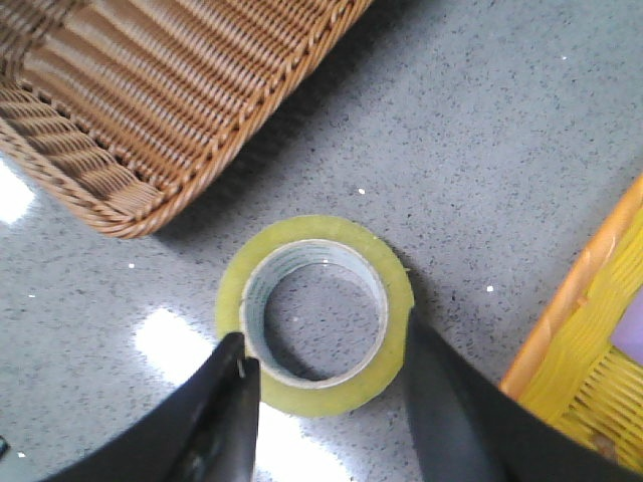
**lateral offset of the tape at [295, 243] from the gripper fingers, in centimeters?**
left by 1.7 centimeters

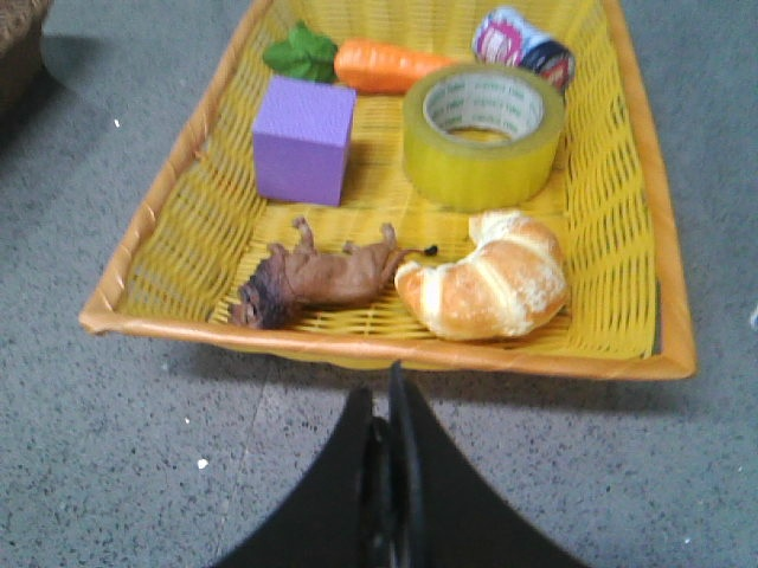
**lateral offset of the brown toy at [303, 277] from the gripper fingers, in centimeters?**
left by 4.5 centimeters

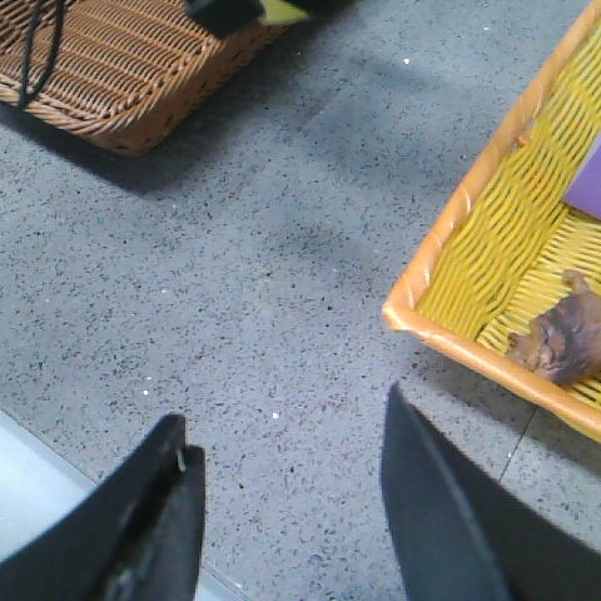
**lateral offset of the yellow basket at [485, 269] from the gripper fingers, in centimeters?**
right by 10.3 centimeters

